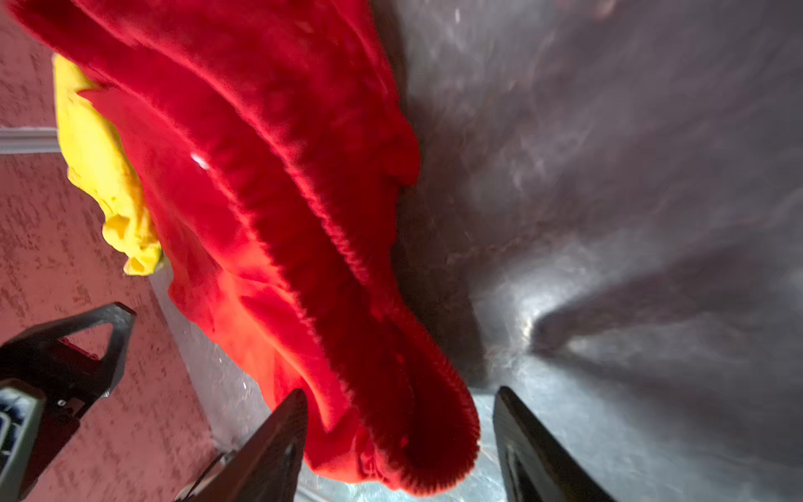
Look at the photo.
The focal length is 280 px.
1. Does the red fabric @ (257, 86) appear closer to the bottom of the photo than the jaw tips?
no
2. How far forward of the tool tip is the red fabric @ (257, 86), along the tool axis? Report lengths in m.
~0.029 metres
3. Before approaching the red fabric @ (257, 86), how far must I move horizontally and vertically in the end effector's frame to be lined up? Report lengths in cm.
left: 3.8 centimetres; up: 8.9 centimetres
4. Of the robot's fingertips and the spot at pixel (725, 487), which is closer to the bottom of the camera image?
the spot at pixel (725, 487)
